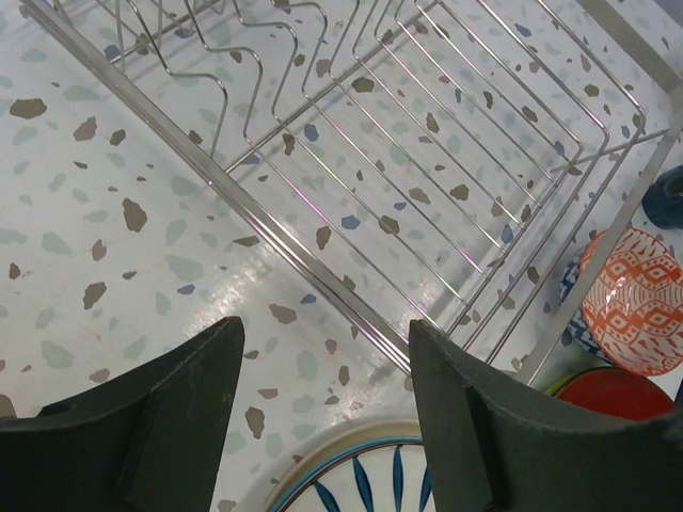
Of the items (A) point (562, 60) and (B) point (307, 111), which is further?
(A) point (562, 60)

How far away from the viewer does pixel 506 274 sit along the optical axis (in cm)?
36.2

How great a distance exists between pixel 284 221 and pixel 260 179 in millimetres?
37

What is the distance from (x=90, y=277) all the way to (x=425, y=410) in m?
0.244

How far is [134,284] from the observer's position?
276mm

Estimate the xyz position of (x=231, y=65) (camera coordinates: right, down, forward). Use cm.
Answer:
(-9.5, -15.7, 33.4)

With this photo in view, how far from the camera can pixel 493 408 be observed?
74 mm

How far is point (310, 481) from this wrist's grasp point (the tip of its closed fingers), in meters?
0.142

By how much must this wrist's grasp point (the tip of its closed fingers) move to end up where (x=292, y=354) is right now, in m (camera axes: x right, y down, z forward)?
(-0.031, 0.043, 0.146)

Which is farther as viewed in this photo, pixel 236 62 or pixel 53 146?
pixel 236 62

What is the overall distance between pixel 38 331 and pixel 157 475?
0.232 metres

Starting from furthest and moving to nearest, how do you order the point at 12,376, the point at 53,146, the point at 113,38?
the point at 113,38
the point at 53,146
the point at 12,376

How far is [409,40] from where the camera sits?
1.290ft

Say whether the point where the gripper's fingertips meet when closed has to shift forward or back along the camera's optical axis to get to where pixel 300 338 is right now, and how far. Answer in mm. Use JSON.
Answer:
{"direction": "forward", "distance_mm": 150}

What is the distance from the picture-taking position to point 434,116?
0.380 meters

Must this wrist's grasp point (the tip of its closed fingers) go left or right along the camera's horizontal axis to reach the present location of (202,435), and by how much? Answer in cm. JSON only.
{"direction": "left", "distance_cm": 2.9}

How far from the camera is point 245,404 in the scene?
278 mm

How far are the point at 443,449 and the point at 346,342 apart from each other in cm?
21.0

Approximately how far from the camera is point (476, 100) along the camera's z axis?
399mm

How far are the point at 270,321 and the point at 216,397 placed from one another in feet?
0.589

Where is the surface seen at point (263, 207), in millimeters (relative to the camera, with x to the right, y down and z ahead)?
(-63, -39, 310)

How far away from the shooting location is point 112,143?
0.294 meters

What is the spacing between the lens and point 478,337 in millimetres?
339

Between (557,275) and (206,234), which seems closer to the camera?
(206,234)

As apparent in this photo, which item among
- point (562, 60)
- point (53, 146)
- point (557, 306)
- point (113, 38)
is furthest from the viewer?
point (562, 60)

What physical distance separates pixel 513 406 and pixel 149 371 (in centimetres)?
7.7

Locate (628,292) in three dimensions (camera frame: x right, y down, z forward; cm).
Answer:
(25.3, 3.0, 37.2)
